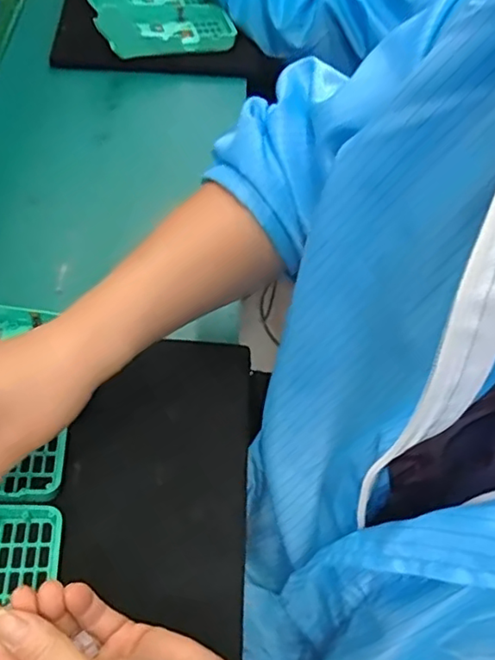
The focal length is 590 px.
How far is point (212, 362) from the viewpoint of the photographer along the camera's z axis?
46.4cm

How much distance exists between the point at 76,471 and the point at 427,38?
0.324 meters

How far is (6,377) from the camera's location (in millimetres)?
310

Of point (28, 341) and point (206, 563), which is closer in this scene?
point (28, 341)

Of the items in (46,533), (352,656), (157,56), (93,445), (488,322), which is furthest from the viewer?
(157,56)

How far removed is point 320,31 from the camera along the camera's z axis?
74.4cm

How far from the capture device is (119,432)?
41.6 centimetres

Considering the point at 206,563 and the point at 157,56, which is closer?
the point at 206,563

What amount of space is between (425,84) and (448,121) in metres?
0.018

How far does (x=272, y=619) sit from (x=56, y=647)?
180 mm

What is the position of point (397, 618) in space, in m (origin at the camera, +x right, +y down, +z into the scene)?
(0.059, 0.113, 0.225)

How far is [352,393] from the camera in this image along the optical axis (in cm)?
31.4

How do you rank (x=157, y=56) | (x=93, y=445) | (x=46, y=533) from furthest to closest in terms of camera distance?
1. (x=157, y=56)
2. (x=93, y=445)
3. (x=46, y=533)

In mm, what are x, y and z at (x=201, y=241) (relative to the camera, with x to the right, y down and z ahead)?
(-28, -51, 353)

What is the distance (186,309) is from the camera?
1.181ft

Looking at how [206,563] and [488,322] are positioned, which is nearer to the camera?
[488,322]

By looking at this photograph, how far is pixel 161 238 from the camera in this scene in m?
0.364

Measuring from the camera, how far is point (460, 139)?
0.863ft

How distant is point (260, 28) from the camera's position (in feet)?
2.468

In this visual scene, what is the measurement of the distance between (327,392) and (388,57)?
0.579ft

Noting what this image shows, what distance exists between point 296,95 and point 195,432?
23.6cm

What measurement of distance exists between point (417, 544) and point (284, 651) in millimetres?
223

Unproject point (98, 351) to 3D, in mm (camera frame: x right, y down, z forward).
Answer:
(-85, 13, 328)
